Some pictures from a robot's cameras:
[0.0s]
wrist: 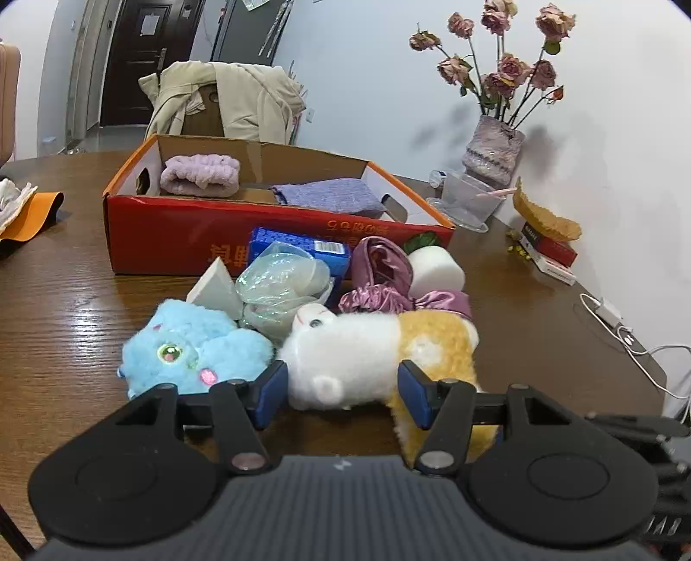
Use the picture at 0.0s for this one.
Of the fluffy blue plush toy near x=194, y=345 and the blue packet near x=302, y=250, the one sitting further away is the blue packet.
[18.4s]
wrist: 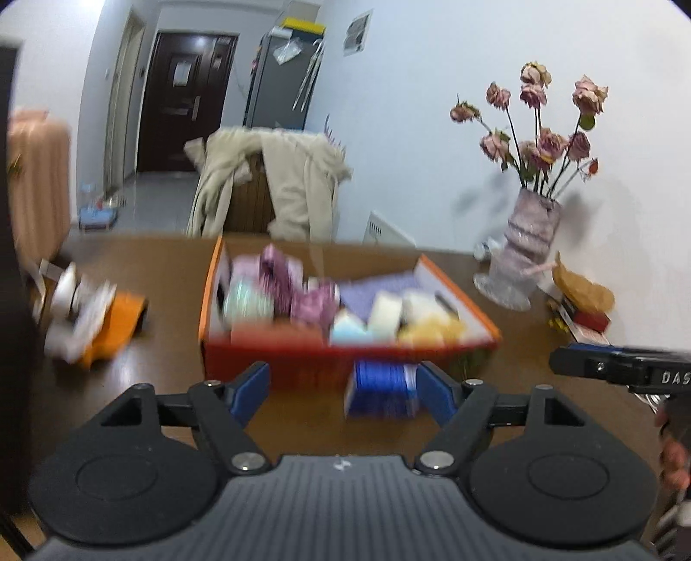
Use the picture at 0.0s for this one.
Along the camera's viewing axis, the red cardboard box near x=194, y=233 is 229 mm out.
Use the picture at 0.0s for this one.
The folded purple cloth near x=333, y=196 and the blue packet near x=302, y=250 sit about 219 mm from each other.
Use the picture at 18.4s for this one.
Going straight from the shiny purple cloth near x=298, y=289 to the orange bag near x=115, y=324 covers 243 mm.
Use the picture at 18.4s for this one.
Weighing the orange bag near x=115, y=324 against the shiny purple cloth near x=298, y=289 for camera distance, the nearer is the orange bag.
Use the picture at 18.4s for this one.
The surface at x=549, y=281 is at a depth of 773 mm.
